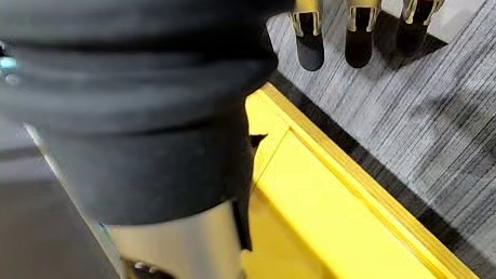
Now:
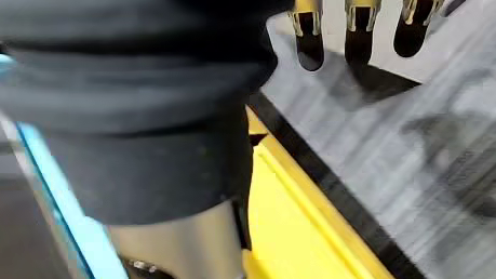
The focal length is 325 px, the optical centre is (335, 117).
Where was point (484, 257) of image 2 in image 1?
out of view
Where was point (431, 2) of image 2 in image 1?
on the gripper
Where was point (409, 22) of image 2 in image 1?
on the gripper
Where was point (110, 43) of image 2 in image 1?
on the gripper
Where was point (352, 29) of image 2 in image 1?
on the gripper
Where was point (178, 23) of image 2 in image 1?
on the gripper
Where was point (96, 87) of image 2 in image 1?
on the gripper
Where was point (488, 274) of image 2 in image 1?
out of view
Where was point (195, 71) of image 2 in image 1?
on the gripper
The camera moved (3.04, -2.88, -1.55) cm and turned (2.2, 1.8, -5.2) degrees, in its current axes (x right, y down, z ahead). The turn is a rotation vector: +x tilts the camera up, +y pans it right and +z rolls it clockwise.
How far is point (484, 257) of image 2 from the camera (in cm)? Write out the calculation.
In image 1: out of view, so can't triangulate
Depth ~ 53.4 cm
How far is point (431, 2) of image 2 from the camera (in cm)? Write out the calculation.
In image 1: it moves with the camera, so can't triangulate
Depth ~ 13.7 cm
